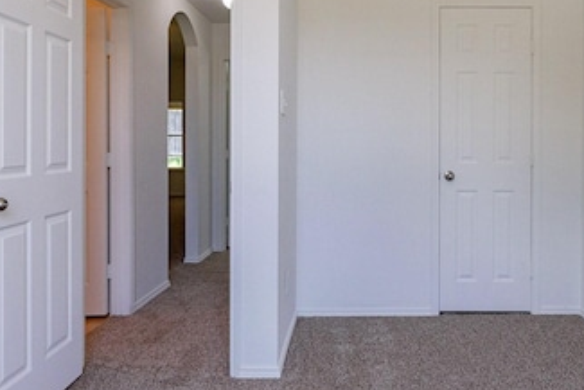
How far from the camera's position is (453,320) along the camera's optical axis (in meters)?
2.99

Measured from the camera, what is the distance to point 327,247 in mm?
3108

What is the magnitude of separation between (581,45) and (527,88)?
0.43 metres

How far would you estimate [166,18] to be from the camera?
384cm

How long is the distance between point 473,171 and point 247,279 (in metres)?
1.61

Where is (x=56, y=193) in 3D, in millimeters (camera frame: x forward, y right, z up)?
(2172, -960, 17)

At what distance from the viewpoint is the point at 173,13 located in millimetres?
3993

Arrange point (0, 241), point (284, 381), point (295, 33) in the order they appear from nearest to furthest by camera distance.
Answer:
point (0, 241) < point (284, 381) < point (295, 33)

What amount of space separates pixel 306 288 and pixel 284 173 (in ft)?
3.08

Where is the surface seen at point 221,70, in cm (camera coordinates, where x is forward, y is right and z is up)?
(520, -71, 132)

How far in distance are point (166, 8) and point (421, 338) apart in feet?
9.93

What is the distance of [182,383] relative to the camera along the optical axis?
2362 millimetres

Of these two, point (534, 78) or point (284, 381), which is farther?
point (534, 78)

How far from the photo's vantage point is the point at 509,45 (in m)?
2.92

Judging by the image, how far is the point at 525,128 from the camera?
9.69 ft

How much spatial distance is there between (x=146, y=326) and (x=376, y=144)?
5.82ft

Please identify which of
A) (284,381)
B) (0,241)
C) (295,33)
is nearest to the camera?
(0,241)

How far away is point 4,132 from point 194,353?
1.43m

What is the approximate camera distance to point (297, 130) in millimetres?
3003

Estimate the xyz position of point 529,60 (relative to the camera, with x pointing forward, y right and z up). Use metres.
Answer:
(2.91, 1.51, 0.86)

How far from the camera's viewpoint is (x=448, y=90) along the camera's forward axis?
2980 mm

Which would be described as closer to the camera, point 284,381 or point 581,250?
point 284,381
